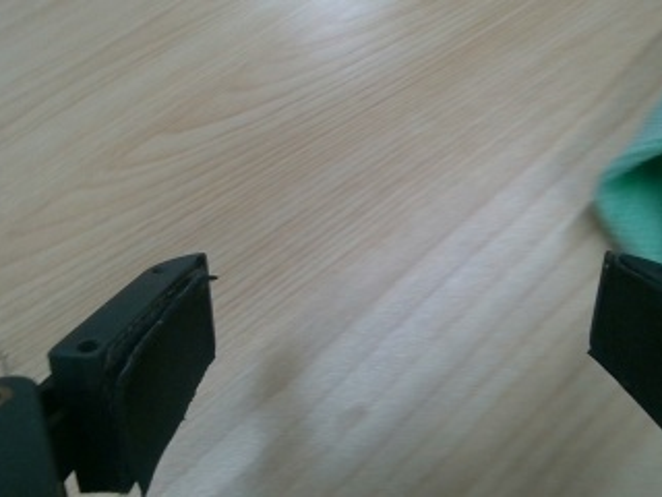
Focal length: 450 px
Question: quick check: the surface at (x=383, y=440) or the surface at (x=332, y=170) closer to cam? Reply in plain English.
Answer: It looks like the surface at (x=383, y=440) is nearer.

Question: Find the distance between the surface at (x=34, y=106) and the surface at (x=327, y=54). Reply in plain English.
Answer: approx 120 mm

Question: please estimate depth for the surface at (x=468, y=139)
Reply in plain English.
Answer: Roughly 157 mm.

